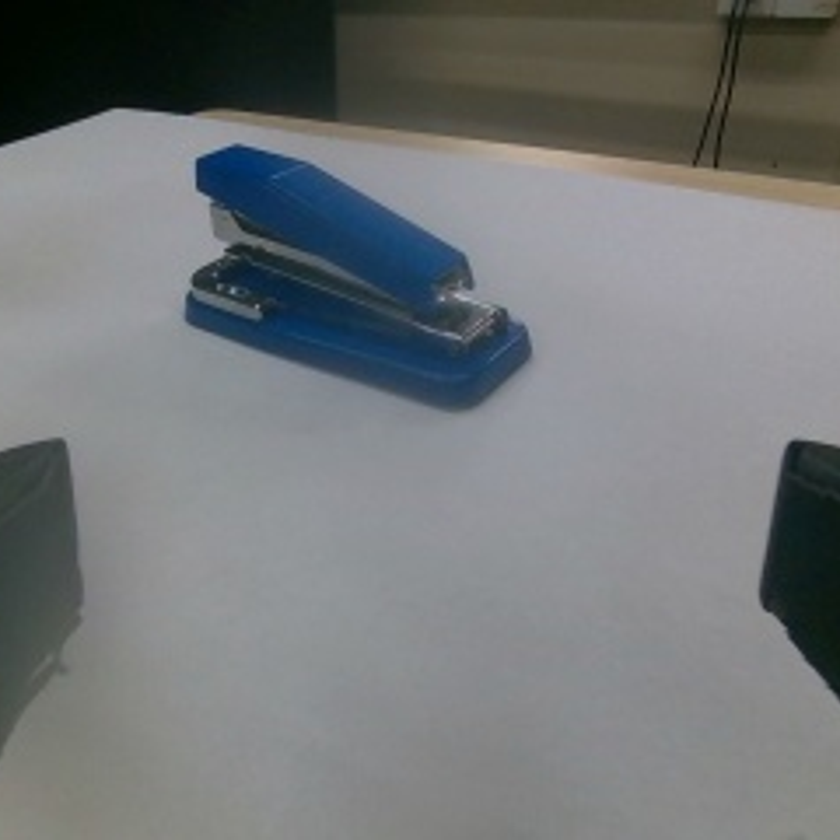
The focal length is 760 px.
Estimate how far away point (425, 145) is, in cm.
55.0
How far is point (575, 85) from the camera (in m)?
1.395
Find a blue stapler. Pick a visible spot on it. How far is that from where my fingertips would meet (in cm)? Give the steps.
Where the fingertips would meet: at (412, 463), depth: about 11.2 cm
Blue stapler: at (334, 288), depth: about 26.7 cm
Forward = object depth - fingertip depth = 26.7 - 11.2 = 15.5 cm
Right of the fingertips: about -1.5 cm
Down from the fingertips: about -5.2 cm
Total distance = sqrt(forward^2 + right^2 + down^2) = sqrt(15.5^2 + (-1.5)^2 + (-5.2)^2) = 16.4 cm
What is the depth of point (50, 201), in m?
0.442
